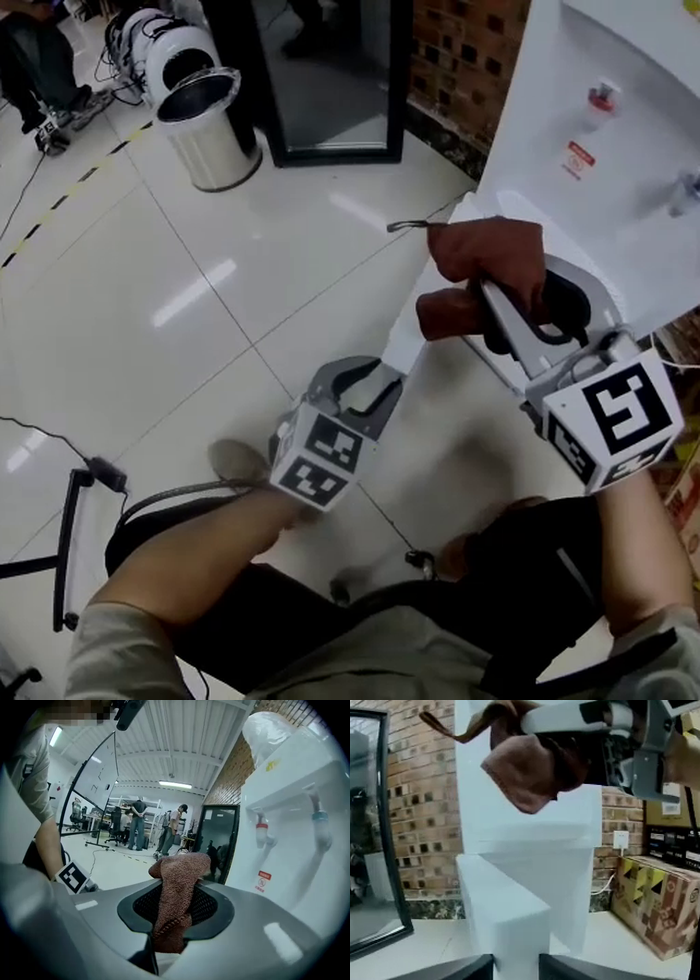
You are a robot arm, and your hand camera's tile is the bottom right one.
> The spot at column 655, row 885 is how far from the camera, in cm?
About 49.7 cm from the camera.
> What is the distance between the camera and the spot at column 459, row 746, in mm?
It's roughly 310 mm from the lens.
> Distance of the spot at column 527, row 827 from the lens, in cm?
About 33.5 cm from the camera.
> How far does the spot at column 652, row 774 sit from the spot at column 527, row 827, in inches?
About 9.1 in apart.
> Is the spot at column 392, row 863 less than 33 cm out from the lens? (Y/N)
N.
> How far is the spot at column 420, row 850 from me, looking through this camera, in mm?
The spot at column 420, row 850 sits about 722 mm away.
